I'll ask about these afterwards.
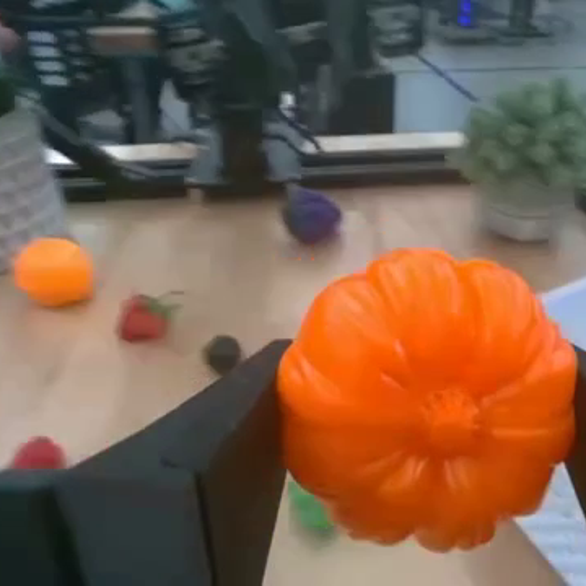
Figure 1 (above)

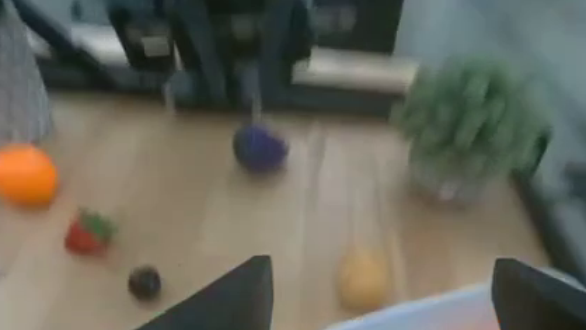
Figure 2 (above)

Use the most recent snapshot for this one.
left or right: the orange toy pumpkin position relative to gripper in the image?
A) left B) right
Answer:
A
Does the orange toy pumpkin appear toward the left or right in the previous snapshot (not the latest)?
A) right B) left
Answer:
A
